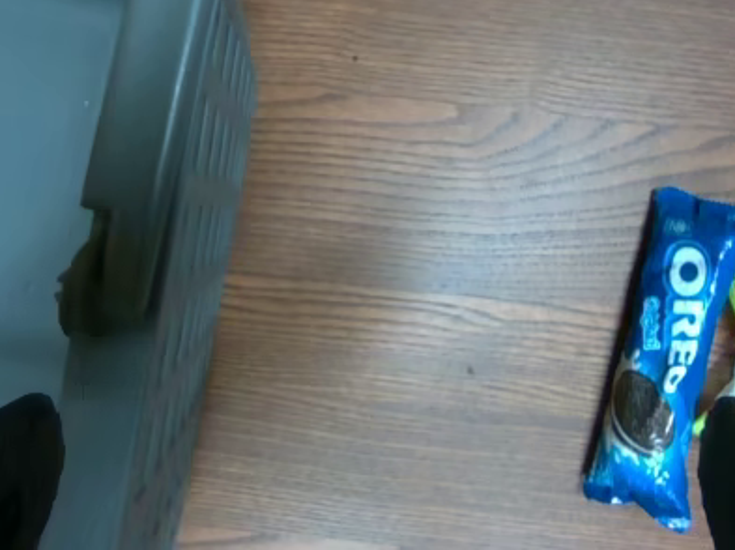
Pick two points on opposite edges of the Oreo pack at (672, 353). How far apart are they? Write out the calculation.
Actual size ≈ 18.8 cm
Edges: (636, 502), (711, 201)
Size in the image = √((711 − 636)² + (502 − 201)²) = 310 px
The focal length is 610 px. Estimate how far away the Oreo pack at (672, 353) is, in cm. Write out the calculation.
Distance from the camera = focal length × actual size / size in the image = 610 × 18.8 / 310 = 37.0 cm
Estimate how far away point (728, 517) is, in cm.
8.2
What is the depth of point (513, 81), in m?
0.394
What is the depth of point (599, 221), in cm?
39.4
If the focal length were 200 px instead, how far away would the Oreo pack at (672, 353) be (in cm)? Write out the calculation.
Distance from the camera = focal length × actual size / size in the image = 200 × 18.8 / 310 = 12.1 cm
